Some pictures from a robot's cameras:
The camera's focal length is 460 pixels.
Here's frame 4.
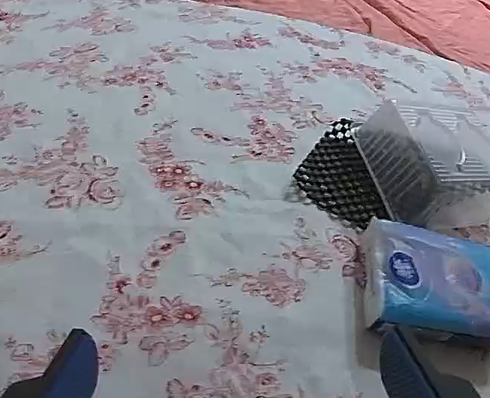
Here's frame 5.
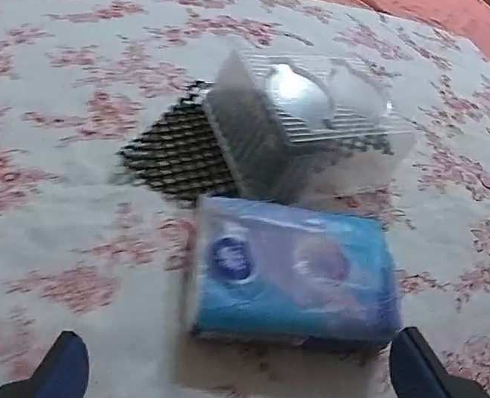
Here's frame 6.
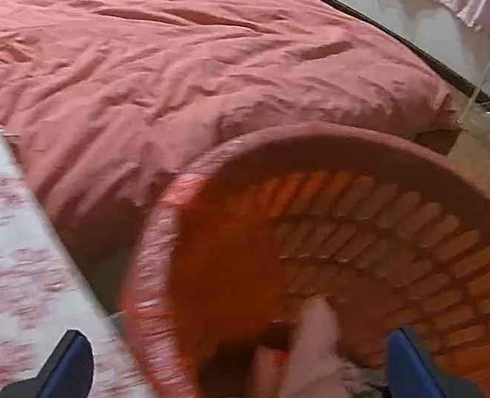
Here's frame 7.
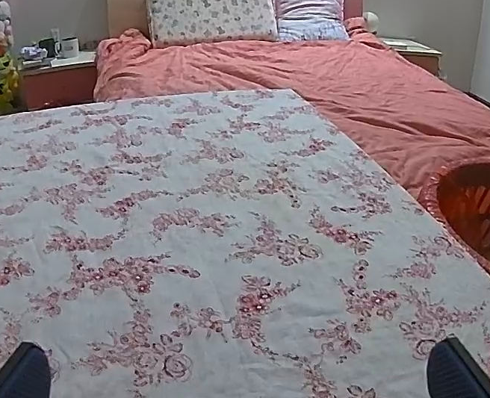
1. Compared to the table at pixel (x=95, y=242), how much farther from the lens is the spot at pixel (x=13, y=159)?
About 13.1 centimeters
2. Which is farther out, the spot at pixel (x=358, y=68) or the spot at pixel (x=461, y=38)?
The spot at pixel (x=461, y=38)
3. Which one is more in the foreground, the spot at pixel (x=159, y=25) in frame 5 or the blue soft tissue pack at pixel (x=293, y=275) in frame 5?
The blue soft tissue pack at pixel (x=293, y=275) in frame 5
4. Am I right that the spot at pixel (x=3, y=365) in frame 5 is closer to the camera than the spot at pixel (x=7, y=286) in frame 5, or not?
Yes
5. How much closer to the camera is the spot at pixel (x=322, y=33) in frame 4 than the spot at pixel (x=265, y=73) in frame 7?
137.2 centimeters
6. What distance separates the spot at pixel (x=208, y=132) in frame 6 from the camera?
About 68.3 centimeters
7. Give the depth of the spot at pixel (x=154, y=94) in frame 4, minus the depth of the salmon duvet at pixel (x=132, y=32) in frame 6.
-64.2 centimeters
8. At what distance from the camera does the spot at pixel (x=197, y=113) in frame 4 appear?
About 27.0 centimeters
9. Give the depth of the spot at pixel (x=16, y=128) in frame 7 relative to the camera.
About 56.3 centimeters
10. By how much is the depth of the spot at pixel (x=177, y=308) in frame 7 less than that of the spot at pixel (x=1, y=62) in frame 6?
45.0 centimeters
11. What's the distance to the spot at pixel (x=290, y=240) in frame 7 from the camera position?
About 35.1 centimeters
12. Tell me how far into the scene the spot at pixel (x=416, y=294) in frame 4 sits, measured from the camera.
About 18.0 centimeters
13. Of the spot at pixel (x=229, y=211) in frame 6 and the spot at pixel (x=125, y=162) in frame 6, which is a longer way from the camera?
The spot at pixel (x=125, y=162) in frame 6
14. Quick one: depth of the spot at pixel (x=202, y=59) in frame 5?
About 27.9 centimeters
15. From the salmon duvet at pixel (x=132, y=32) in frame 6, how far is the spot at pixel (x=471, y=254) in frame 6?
About 82.8 centimeters
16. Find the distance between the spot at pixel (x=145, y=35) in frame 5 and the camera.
About 28.9 centimeters
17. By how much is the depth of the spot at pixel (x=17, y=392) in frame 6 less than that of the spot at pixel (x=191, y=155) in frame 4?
16.3 centimeters
